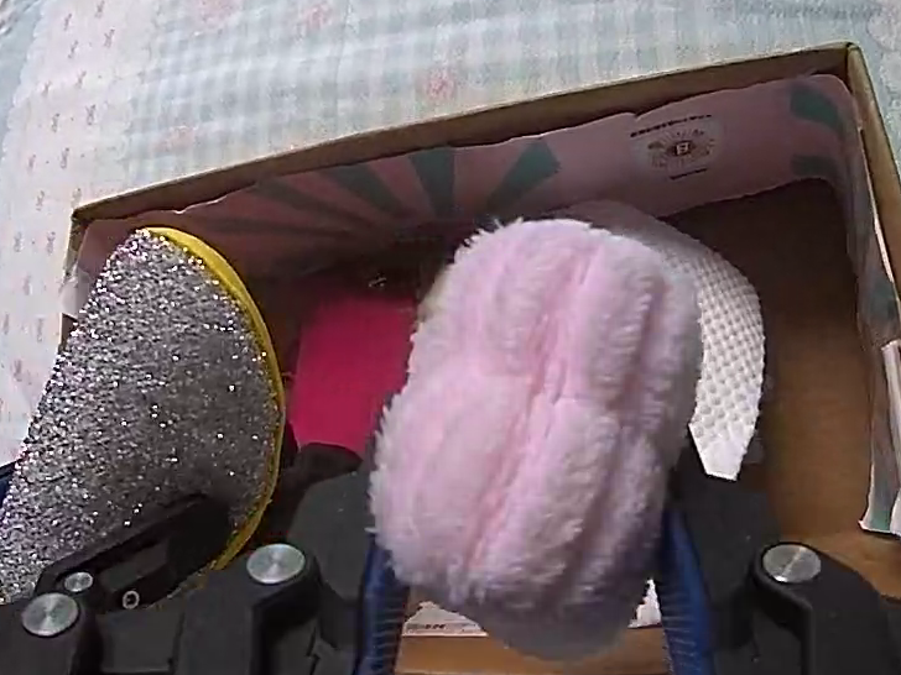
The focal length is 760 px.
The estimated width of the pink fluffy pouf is 3.6cm.
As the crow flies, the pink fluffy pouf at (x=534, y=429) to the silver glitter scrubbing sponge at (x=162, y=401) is 11.4cm.
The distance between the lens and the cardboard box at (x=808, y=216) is 27.9cm.
